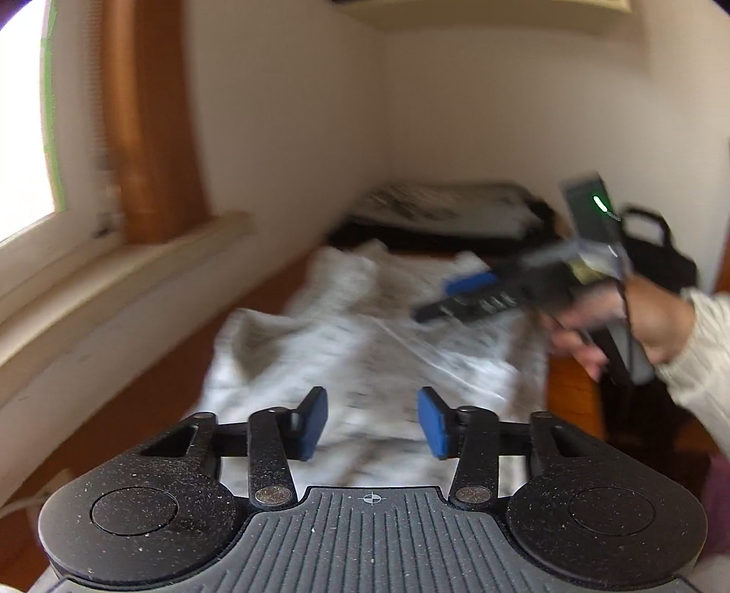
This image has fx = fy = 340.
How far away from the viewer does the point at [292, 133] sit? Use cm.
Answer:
About 46.8 cm
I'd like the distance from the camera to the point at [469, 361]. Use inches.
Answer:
About 10.0 in
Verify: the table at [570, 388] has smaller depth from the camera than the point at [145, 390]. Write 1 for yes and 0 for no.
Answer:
1
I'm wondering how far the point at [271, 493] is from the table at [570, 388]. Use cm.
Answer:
About 26.7 cm
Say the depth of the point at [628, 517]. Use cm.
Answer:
About 4.3 cm
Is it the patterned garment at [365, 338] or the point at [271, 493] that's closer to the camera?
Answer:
The point at [271, 493]
